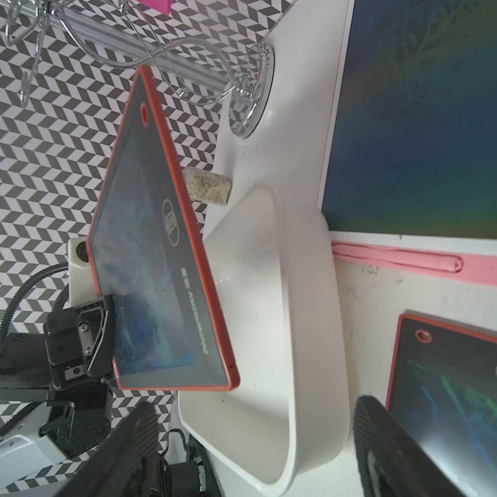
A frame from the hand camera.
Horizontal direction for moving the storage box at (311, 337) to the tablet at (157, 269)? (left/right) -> Left.
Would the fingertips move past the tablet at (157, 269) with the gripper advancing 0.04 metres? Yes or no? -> No.
